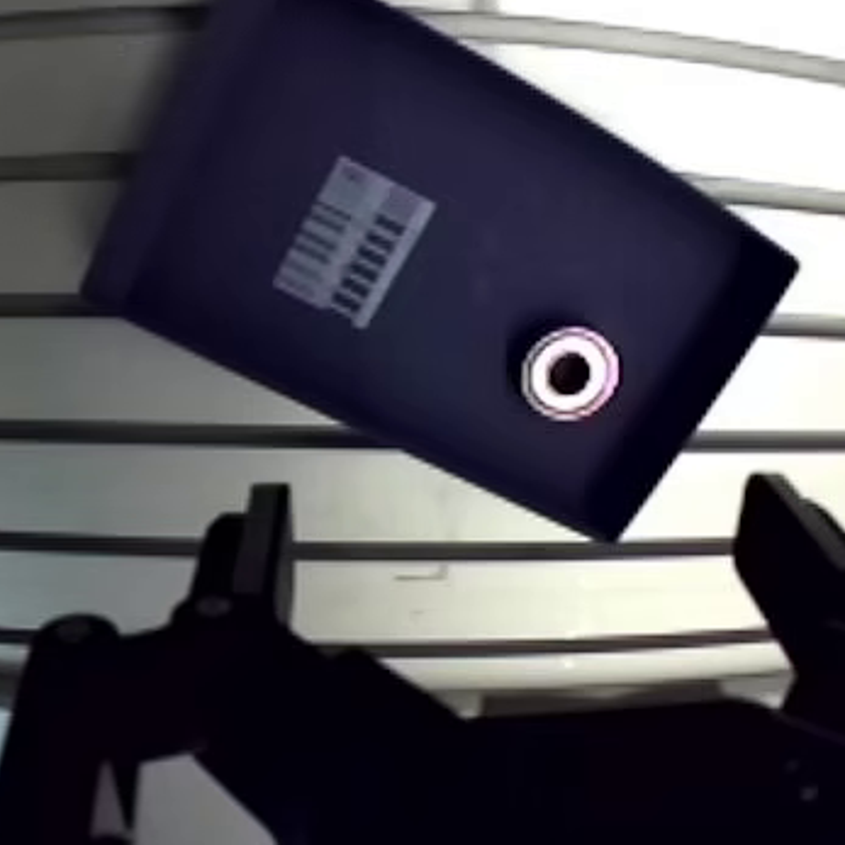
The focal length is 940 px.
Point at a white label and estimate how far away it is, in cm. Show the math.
Position in the image: (368, 213)
Endpoints: (318, 307), (389, 179)
Size in pixels = √((389 - 318)² + (307 - 179)²) = 146 px
Real size ≈ 5.0 cm
Depth = focal length · real size / size in pixels = 940 · 5.0 / 146 = 32.2 cm
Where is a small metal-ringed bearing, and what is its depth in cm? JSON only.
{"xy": [568, 368], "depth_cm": 32.8}
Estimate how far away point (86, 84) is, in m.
0.292
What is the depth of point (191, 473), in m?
0.351
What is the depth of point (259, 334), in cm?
32.0
